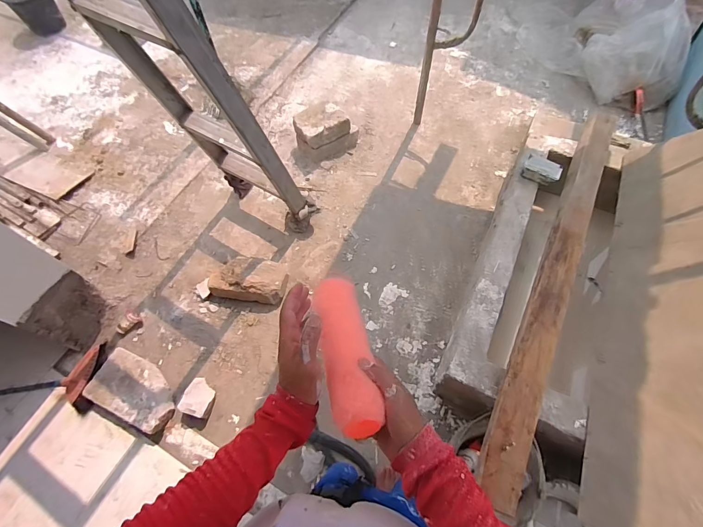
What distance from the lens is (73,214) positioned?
184.6cm

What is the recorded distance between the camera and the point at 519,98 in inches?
85.22

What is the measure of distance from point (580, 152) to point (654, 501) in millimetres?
1246

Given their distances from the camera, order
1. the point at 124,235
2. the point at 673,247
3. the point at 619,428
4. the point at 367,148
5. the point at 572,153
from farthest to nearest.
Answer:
the point at 367,148, the point at 124,235, the point at 572,153, the point at 673,247, the point at 619,428

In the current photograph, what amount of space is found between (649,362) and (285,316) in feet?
3.610

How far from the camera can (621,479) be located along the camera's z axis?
3.041 feet

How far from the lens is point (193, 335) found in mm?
1541

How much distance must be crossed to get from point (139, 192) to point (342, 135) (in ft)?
3.660

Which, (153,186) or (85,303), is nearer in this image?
(85,303)

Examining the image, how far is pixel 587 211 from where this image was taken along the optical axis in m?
1.360

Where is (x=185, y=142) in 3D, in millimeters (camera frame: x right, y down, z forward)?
(-938, -681, 2035)

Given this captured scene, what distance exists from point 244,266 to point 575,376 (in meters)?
1.547

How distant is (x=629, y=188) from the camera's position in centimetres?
143.4

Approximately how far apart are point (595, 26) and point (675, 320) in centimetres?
204.2

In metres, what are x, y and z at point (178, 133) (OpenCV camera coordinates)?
(-0.997, -0.748, 2.076)

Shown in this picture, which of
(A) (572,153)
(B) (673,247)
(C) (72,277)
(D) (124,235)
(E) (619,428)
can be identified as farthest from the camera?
(D) (124,235)

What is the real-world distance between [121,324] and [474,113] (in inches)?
84.82

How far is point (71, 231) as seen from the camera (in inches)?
70.30

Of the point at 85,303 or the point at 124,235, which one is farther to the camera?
the point at 124,235

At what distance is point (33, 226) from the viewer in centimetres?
177.3

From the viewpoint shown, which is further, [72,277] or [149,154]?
[149,154]

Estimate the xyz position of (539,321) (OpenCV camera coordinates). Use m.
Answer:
(0.600, 0.185, 1.147)

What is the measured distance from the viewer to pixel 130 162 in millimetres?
2009
